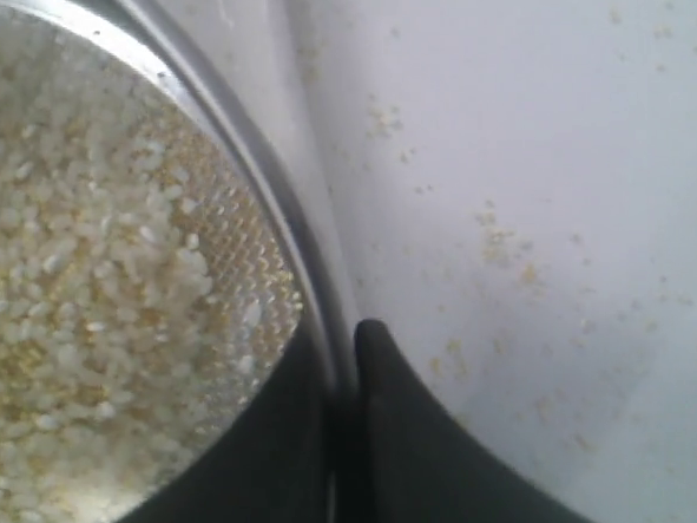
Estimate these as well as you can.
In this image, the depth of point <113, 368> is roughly 6 inches.
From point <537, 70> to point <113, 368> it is 5 inches.
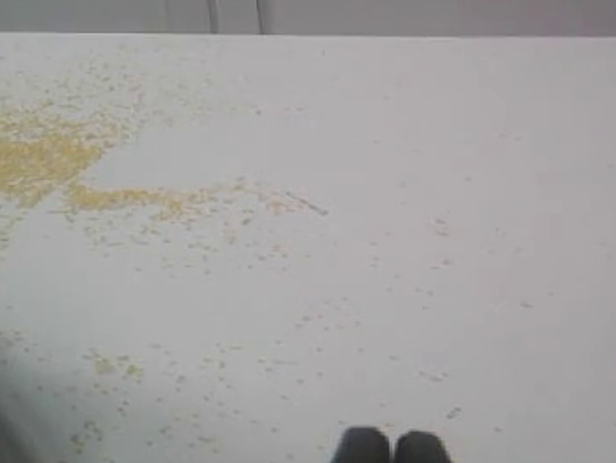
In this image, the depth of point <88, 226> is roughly 19 inches.
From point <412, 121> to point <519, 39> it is 6 inches.
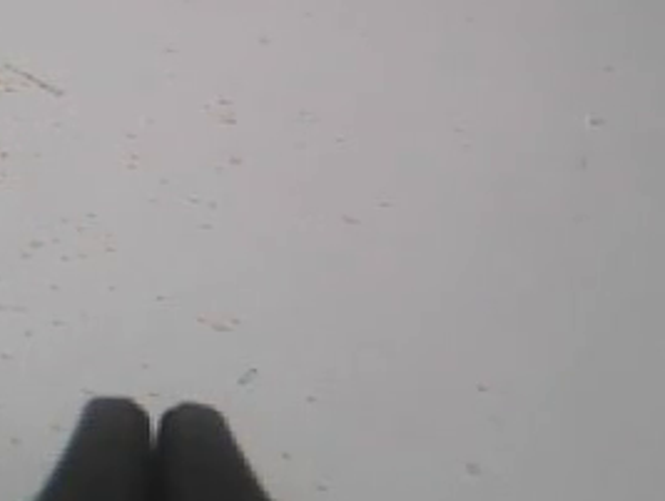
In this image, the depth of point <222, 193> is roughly 17 inches.
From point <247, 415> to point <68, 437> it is 2 inches.
